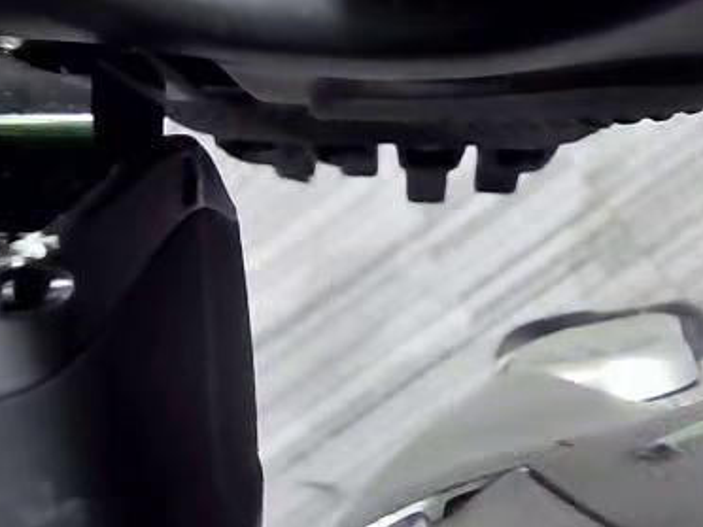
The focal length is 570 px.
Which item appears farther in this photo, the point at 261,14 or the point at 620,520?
the point at 620,520

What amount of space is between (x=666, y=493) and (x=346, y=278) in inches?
20.92

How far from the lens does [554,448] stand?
10.4cm

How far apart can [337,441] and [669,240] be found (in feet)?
1.288

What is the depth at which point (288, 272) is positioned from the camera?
628 millimetres

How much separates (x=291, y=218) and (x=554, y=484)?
0.547m

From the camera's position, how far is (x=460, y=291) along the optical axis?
59.4 centimetres

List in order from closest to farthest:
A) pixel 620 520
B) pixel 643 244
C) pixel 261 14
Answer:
pixel 261 14
pixel 620 520
pixel 643 244

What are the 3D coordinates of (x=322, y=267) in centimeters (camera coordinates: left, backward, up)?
(3.2, -62.0, -0.4)

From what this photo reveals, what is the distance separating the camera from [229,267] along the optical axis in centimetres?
7.2

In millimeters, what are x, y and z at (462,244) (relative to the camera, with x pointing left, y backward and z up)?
(-114, -591, 20)

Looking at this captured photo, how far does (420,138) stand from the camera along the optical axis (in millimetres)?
78

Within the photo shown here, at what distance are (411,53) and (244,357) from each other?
4.4 cm

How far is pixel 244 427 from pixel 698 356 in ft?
1.944

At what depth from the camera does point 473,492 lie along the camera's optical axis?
0.101m

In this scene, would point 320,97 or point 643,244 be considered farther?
point 643,244

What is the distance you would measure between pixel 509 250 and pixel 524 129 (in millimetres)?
524

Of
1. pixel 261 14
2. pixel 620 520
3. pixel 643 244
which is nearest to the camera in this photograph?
pixel 261 14

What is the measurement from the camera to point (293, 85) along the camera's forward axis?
60 millimetres

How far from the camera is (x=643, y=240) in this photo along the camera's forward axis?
1.827 ft

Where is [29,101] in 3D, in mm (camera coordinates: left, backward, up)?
(33, -56, 17)

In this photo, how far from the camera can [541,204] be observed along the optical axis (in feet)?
1.879

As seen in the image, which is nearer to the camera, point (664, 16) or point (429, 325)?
point (664, 16)
